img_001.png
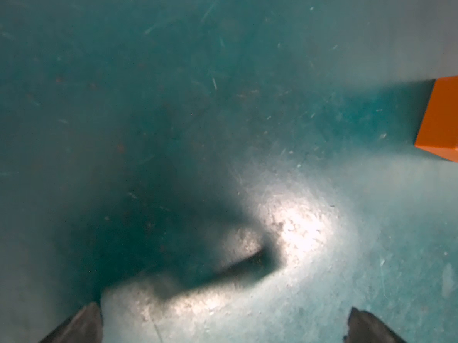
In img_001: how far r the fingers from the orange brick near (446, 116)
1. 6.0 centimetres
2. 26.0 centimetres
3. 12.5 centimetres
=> 3
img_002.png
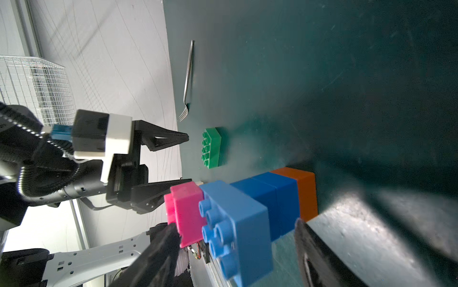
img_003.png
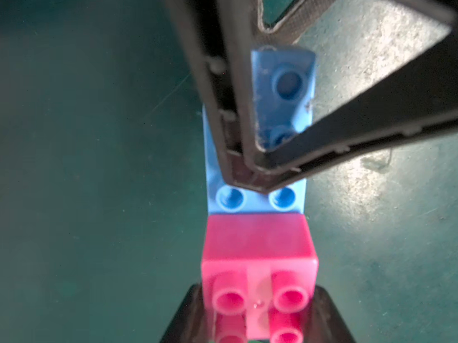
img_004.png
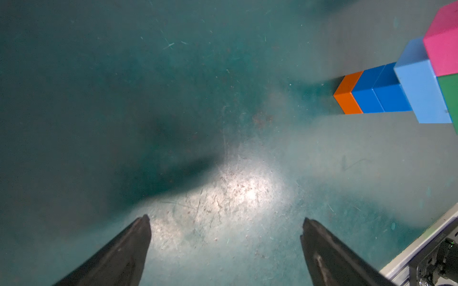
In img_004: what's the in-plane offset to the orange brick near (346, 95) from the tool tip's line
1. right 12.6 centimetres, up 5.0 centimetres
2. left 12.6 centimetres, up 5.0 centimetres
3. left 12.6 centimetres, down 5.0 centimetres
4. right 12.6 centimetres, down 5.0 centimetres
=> 1
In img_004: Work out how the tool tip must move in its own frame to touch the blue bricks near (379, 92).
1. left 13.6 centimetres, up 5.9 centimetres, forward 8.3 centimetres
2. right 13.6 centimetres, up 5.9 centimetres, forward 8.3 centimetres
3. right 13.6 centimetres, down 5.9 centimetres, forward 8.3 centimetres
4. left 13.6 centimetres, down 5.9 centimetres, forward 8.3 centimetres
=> 2
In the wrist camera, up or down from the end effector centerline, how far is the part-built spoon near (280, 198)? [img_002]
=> up 0.8 centimetres
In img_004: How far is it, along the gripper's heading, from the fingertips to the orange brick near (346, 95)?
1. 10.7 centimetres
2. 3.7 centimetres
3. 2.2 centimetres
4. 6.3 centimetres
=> 1
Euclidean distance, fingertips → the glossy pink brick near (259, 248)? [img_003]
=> 2.9 centimetres
